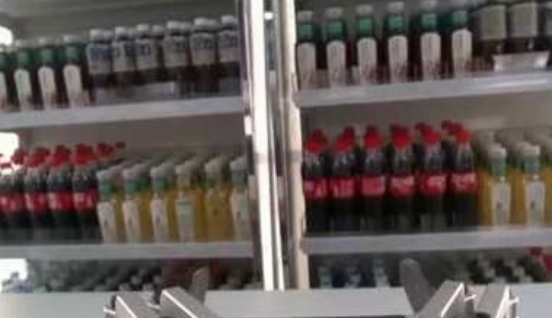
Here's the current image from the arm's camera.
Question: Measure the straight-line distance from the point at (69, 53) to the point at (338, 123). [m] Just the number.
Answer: 0.78

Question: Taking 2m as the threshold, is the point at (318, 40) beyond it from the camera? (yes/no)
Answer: No

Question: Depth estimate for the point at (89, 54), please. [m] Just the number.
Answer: 1.29

